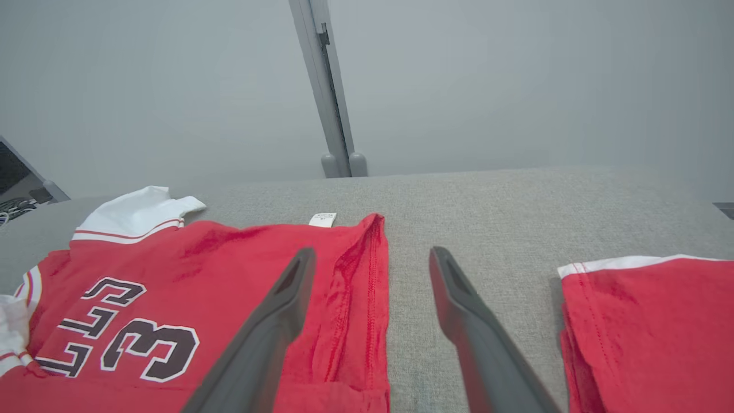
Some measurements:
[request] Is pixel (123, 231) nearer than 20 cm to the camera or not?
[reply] No
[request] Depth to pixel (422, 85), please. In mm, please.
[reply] 541 mm
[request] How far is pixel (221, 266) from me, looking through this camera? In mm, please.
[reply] 263 mm
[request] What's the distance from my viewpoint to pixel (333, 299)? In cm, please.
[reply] 21.4 cm
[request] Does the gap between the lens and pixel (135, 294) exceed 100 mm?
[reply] Yes
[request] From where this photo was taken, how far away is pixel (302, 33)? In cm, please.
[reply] 51.6 cm
